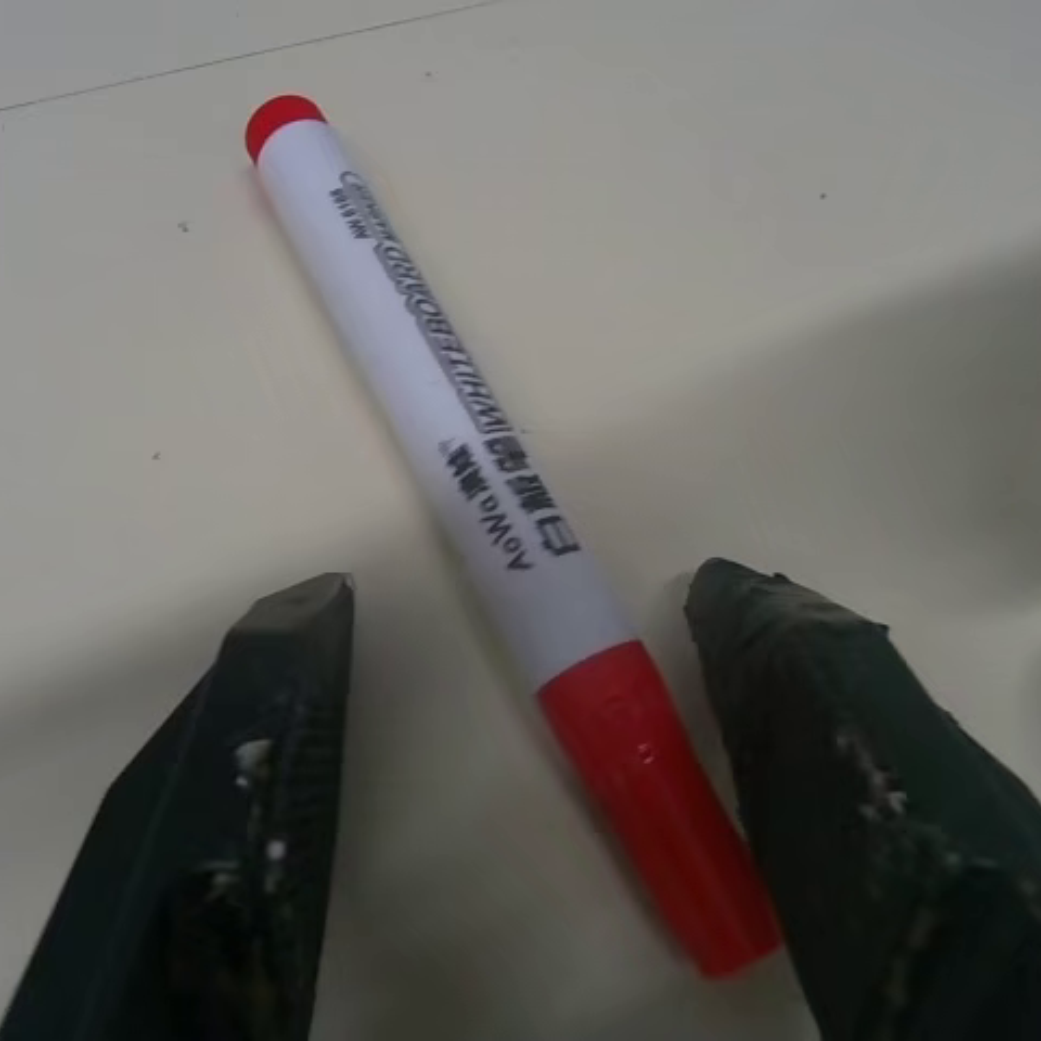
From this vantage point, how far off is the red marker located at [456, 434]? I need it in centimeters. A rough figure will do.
About 11 cm
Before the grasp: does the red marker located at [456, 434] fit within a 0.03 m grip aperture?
Yes
